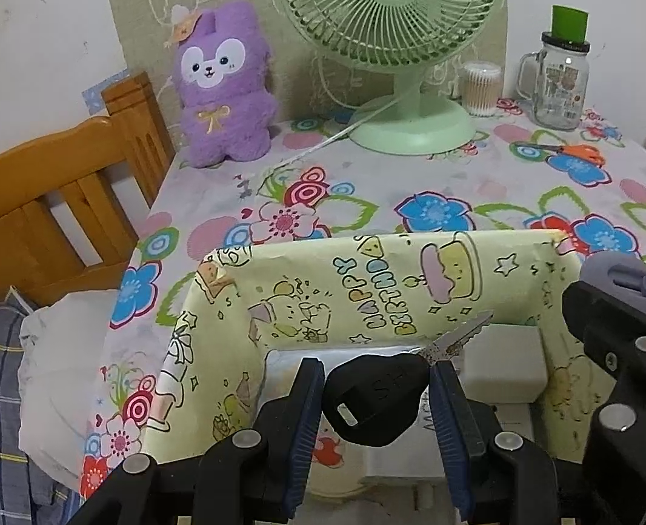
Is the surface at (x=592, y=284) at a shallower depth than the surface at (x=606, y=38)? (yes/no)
Yes
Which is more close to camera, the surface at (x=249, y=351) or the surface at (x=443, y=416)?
The surface at (x=443, y=416)
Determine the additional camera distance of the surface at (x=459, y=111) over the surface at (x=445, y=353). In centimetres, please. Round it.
33 cm
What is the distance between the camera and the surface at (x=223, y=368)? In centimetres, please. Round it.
18 cm
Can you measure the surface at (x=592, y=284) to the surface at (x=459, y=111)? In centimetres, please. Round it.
42 cm
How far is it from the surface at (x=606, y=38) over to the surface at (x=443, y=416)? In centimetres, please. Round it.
75 cm
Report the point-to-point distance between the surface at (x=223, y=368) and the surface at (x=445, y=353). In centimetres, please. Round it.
12 cm
